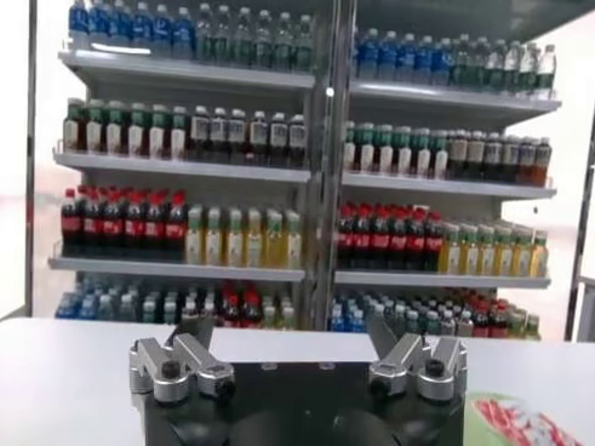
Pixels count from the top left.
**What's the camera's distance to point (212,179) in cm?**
167cm, roughly.

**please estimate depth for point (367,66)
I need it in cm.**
I'd estimate 160cm.

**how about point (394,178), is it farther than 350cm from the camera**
No.

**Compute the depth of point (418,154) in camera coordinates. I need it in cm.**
The camera is 156cm from point (418,154).

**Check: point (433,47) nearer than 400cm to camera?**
Yes.

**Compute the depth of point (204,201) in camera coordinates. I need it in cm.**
Looks like 167cm.

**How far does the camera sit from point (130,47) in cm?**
Close to 141cm.

